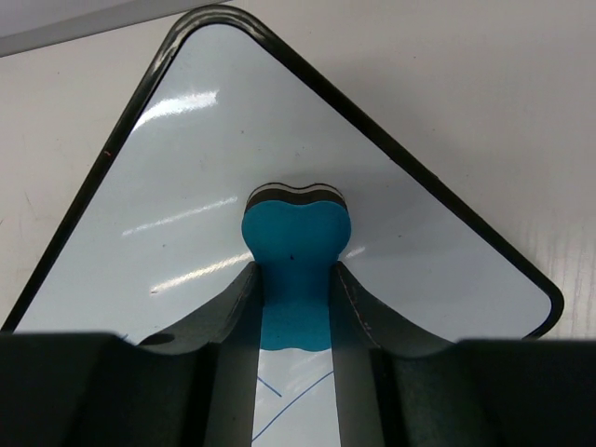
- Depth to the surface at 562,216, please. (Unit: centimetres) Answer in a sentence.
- Along the camera's viewing axis, the surface at 562,216 is 20cm out.
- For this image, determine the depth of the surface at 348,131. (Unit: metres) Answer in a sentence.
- In camera coordinates, the surface at 348,131 has a depth of 0.13m.
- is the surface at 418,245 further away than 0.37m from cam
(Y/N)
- N
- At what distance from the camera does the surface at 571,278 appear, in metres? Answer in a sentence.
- Seen from the camera, the surface at 571,278 lies at a depth of 0.20m.
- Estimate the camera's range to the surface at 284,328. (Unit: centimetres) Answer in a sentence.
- Seen from the camera, the surface at 284,328 lies at a depth of 16cm.
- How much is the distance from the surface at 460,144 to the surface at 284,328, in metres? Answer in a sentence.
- From the surface at 460,144 to the surface at 284,328 it is 0.16m.
